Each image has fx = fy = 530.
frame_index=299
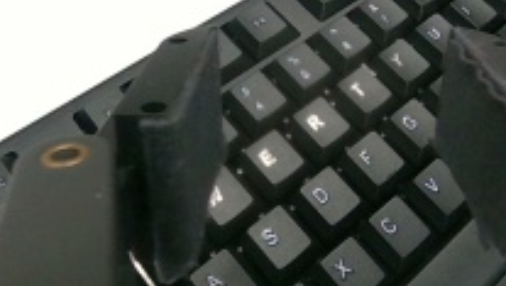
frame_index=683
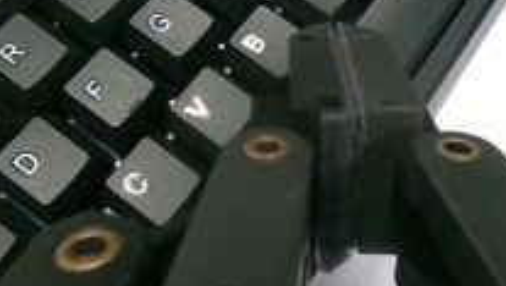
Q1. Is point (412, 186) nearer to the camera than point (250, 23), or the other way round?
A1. point (412, 186)

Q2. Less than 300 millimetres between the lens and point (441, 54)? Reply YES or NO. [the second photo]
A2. YES

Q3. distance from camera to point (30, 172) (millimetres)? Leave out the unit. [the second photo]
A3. 103

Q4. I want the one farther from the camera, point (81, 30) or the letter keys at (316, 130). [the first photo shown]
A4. point (81, 30)

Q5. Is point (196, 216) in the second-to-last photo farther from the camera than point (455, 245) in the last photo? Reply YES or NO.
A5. YES

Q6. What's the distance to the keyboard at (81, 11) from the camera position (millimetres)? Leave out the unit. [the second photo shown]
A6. 113

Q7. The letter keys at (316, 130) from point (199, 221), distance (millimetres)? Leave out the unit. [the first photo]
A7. 73

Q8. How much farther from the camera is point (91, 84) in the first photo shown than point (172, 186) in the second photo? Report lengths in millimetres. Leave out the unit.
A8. 85

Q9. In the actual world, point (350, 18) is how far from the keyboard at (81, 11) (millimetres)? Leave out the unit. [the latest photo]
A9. 59

